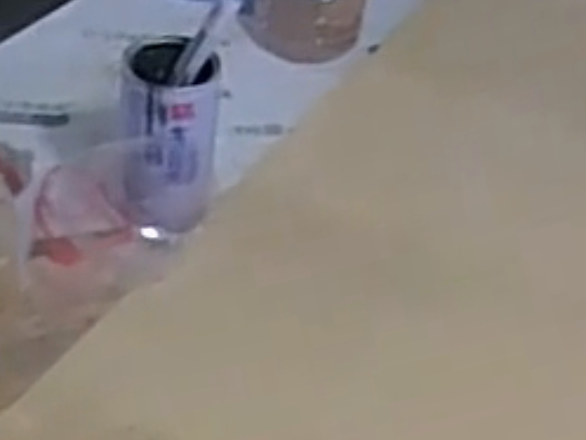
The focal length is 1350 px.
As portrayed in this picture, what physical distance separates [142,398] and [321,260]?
0.137m

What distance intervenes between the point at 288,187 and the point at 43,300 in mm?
178

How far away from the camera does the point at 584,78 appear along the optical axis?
1119mm

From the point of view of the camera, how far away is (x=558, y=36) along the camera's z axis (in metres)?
1.151

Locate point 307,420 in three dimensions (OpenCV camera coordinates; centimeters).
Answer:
(0.8, 11.4, 77.5)

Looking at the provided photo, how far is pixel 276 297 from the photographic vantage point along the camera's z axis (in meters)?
0.801

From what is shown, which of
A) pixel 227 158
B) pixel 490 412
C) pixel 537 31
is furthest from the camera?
pixel 537 31

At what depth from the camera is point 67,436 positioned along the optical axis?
2.462 ft

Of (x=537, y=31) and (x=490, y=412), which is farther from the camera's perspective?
(x=537, y=31)

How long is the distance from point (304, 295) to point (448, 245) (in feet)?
0.306

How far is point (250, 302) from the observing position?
0.796 meters

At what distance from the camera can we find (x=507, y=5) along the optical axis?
1206 millimetres

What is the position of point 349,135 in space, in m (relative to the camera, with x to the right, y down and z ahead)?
(0.036, -0.054, 0.864)

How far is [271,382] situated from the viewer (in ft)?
2.561

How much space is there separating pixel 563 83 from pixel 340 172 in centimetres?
34.0

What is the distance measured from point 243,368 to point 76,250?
169mm

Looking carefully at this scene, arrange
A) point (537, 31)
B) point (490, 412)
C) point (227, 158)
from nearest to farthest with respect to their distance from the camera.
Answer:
point (490, 412)
point (227, 158)
point (537, 31)

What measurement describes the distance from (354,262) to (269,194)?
0.067 meters

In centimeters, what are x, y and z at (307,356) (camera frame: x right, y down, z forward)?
(0.8, 7.9, 79.0)

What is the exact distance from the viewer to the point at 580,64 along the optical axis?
1.128 m

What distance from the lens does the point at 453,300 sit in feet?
2.647
